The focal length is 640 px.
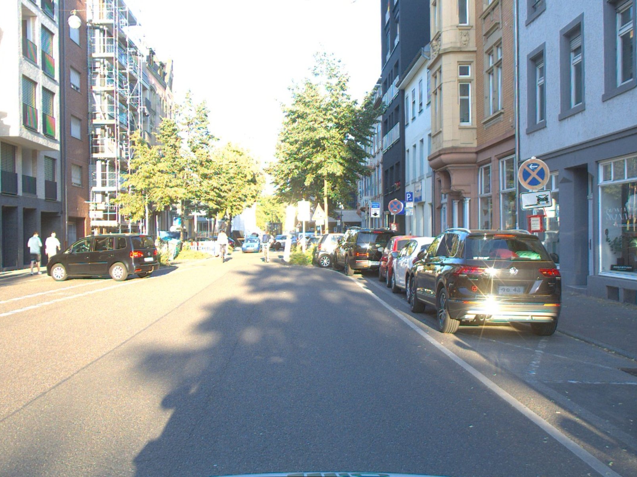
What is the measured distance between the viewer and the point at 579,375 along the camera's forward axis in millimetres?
7537

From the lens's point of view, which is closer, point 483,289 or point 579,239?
point 483,289

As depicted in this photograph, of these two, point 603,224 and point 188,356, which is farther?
point 603,224

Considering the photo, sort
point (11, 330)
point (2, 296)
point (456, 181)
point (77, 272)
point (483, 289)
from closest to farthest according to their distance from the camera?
1. point (483, 289)
2. point (11, 330)
3. point (2, 296)
4. point (77, 272)
5. point (456, 181)

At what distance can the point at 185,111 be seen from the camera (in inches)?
1733

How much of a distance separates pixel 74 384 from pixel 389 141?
40143mm

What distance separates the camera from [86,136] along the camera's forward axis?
133 feet

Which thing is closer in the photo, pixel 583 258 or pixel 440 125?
pixel 583 258

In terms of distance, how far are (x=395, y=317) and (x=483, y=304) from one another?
9.90 ft

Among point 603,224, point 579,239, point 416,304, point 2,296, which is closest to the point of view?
point 416,304

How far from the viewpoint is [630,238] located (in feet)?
59.0

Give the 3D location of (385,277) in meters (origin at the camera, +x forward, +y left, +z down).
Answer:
(21.15, -2.18, 1.21)

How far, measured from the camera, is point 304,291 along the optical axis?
1800cm

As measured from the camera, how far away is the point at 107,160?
40.8 m

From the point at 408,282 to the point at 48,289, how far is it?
12.4 m

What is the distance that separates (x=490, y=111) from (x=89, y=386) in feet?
64.6

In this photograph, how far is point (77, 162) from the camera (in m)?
38.6

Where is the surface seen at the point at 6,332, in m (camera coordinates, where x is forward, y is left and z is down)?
(10.86, 5.33, 1.54)

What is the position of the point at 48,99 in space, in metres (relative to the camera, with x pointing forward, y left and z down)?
(31.81, 13.50, -6.64)

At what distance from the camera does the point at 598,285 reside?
15.0m

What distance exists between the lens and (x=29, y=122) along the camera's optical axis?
29.1 metres

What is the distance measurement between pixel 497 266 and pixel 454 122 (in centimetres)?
1574

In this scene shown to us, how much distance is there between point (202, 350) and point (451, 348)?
3.47 m
